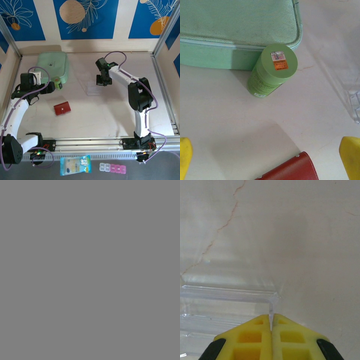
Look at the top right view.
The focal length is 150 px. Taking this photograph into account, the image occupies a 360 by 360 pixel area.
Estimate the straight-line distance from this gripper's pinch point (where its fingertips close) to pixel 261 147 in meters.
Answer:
0.17

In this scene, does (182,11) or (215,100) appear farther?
(215,100)

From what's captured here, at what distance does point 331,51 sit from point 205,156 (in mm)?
343

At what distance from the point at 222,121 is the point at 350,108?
27.2 cm

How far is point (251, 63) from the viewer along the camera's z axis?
242mm

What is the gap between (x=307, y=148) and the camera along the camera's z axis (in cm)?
27.5

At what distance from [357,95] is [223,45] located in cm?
31.3

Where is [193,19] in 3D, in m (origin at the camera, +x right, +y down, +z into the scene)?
(-0.096, -0.088, 0.179)

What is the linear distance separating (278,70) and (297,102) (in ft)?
0.44

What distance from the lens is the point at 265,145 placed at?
25.3 centimetres

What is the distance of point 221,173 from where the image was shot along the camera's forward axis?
0.22 m

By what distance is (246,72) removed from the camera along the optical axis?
27.8cm

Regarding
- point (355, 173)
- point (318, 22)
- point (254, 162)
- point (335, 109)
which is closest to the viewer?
point (355, 173)

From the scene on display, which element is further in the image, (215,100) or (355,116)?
(355,116)

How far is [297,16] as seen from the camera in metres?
0.24

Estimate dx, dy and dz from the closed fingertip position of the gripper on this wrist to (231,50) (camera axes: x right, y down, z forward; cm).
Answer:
(-5.0, -8.9, 10.6)

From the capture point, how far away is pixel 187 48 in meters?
0.19

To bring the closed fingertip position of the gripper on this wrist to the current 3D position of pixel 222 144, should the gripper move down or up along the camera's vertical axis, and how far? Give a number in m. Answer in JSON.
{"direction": "down", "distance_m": 0.054}

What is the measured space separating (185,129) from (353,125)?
32.4 centimetres

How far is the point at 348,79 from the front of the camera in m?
0.35

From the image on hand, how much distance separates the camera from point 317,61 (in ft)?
1.11

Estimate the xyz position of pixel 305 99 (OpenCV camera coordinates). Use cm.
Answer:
(7.2, 1.9, 30.2)

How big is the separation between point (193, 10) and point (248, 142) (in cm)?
20.9

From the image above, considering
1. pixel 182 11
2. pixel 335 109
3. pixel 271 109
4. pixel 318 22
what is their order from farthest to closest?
1. pixel 318 22
2. pixel 335 109
3. pixel 271 109
4. pixel 182 11

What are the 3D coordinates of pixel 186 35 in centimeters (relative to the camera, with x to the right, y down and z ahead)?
(-10.1, -6.6, 17.2)

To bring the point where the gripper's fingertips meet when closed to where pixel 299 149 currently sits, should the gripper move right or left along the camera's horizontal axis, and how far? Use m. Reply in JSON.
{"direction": "right", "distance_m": 0.056}

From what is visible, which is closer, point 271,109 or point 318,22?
point 271,109
